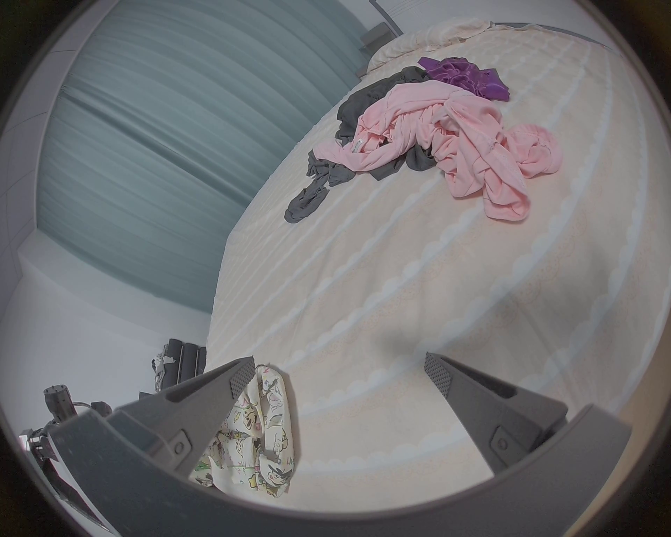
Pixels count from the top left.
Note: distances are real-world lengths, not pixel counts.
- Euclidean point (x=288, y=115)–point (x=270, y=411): 163.5 cm.
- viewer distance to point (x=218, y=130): 97.5 cm.
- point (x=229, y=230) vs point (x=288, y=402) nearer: Point (x=288, y=402).
